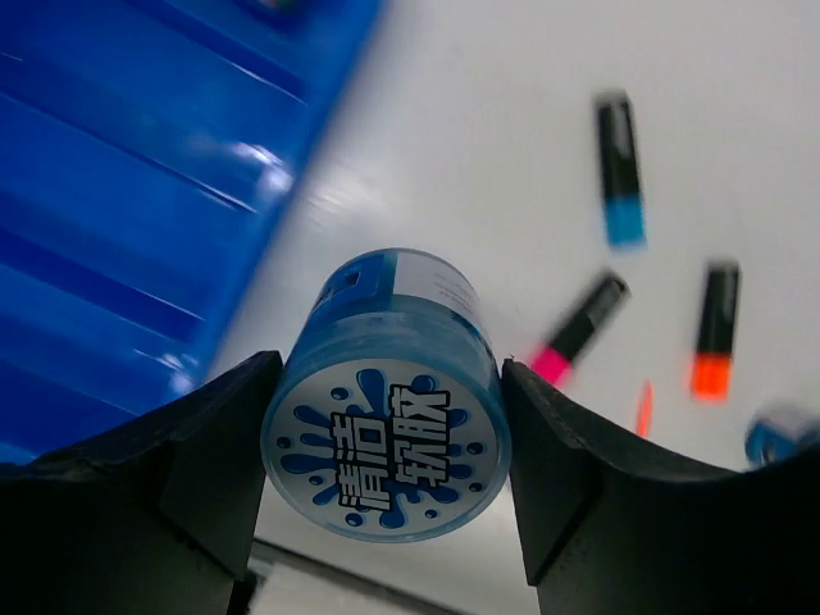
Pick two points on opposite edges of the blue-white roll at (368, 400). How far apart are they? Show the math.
Actual span ~ 5.8 cm
Opposite edges: (265, 419), (497, 377)
Span in pixels = sqrt((497 - 265)**2 + (419 - 377)**2) = 236 px
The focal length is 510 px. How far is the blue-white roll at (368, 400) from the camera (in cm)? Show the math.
Depth = focal length * actual span / span in pixels = 510 * 5.8 / 236 = 12.5 cm
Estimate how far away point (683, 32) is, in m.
0.354
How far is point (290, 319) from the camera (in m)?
0.352
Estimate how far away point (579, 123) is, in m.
0.355
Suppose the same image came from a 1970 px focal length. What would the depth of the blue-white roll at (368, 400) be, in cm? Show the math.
Depth = focal length * actual span / span in pixels = 1970 * 5.8 / 236 = 48.4 cm
